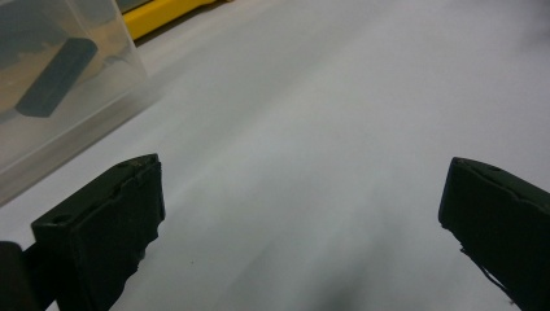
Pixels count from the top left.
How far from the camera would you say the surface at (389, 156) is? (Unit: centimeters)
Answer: Looks like 16.7 centimeters.
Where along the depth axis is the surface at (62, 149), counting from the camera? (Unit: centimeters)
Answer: That's 16.8 centimeters.
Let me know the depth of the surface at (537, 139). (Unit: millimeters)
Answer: The camera is 176 millimeters from the surface at (537, 139).
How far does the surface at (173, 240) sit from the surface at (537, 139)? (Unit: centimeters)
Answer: approx 22.4 centimeters
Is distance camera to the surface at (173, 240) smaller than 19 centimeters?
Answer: yes
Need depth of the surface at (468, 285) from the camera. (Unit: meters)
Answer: Depth: 0.127 meters.
